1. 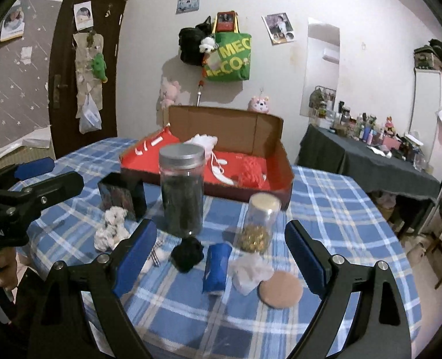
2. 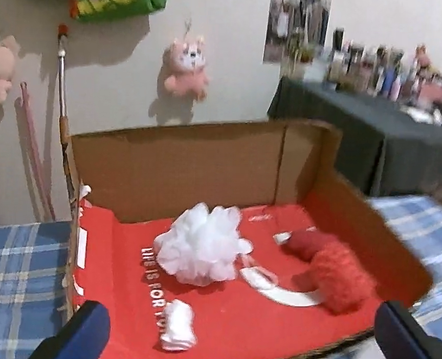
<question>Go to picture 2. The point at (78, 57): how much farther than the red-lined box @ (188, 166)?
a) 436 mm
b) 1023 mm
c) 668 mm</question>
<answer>c</answer>
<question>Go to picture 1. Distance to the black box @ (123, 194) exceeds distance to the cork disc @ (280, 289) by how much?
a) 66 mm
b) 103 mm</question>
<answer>a</answer>
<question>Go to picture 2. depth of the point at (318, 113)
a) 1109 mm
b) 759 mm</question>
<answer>a</answer>
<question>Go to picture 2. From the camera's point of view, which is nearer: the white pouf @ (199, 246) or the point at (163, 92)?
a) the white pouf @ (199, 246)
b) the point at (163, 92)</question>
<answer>a</answer>
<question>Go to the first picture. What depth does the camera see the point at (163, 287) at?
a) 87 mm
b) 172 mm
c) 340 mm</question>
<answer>b</answer>
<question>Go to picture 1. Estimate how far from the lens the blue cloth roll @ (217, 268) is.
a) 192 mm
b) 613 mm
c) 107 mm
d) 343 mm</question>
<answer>a</answer>
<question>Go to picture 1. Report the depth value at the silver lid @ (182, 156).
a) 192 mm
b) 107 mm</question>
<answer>a</answer>
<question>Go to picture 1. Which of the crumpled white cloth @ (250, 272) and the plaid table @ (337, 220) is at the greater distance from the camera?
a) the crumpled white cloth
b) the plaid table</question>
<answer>b</answer>
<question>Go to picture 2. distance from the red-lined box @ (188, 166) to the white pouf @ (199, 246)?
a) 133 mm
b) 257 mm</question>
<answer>a</answer>
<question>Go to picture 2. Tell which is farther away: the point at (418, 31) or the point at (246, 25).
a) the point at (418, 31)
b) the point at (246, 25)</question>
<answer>a</answer>
